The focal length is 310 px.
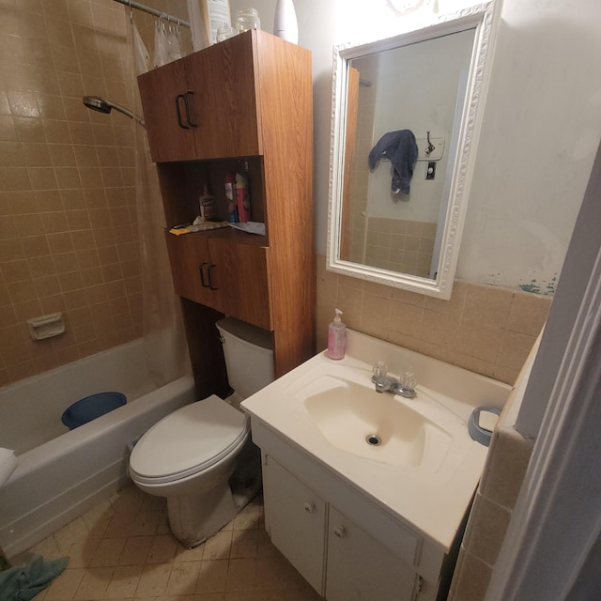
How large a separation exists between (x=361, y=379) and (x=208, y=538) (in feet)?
3.18

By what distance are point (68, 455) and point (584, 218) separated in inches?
68.8

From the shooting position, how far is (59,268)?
1.71m

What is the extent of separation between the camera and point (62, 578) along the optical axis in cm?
118

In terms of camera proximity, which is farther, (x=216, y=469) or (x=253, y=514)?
(x=253, y=514)

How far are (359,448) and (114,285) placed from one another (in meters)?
1.75

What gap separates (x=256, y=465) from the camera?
1.54 meters

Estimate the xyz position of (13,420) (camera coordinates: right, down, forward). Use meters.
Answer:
(-1.51, 0.63, 1.65)

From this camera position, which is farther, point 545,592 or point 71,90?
point 71,90

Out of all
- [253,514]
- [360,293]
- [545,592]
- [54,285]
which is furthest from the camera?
[54,285]

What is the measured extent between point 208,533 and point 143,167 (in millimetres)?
1648

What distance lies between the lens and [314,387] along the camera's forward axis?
105cm

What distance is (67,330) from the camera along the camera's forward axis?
5.90 ft

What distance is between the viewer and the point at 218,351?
173 centimetres

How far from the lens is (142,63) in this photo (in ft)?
4.27

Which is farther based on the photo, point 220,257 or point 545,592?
point 220,257

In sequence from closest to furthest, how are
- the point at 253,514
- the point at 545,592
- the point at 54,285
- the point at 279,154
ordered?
the point at 545,592
the point at 279,154
the point at 253,514
the point at 54,285

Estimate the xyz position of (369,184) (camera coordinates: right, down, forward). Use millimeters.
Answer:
(223, -375, 1010)

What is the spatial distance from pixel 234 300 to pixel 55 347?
1.33m

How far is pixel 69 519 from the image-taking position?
1.37 meters

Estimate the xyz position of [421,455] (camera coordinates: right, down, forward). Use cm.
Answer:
(33, 42, 85)

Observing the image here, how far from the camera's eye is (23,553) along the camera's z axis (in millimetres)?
1250

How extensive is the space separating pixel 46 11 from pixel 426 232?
197 centimetres
